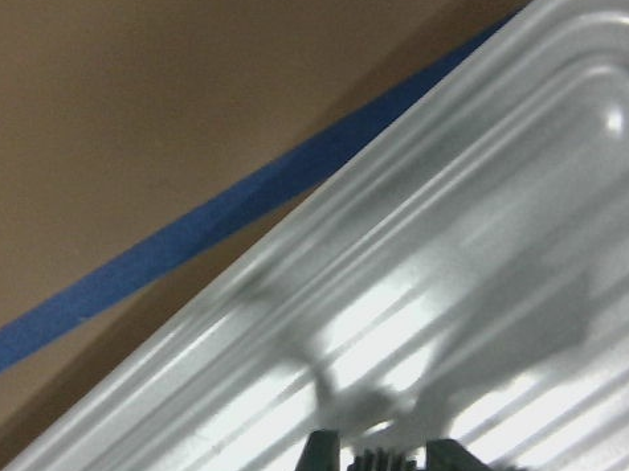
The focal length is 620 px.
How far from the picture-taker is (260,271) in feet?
0.490

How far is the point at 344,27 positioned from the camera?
0.445 feet

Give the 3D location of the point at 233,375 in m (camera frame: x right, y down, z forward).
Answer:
(-0.021, 0.036, 0.158)

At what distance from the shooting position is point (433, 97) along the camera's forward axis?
0.429ft

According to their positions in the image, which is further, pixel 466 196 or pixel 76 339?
pixel 76 339

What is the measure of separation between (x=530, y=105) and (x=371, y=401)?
0.082 metres

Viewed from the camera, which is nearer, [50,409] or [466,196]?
[466,196]

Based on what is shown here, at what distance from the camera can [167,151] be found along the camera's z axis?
0.147 meters

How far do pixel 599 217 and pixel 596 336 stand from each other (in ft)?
0.098

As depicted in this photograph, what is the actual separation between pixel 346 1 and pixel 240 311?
76mm

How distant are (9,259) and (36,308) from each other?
0.014 metres

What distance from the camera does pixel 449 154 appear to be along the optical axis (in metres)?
0.139

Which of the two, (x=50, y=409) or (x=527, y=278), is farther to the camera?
(x=50, y=409)

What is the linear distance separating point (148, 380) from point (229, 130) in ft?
0.220

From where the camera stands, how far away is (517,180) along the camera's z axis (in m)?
0.139

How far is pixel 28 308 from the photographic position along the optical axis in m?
0.161

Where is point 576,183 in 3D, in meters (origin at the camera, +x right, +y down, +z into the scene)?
(0.060, -0.012, 0.138)

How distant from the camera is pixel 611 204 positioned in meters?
0.138

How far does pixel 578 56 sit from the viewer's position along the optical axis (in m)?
0.130

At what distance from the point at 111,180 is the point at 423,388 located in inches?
3.63

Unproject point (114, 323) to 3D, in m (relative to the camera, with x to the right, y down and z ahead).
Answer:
(-0.051, 0.023, 0.160)
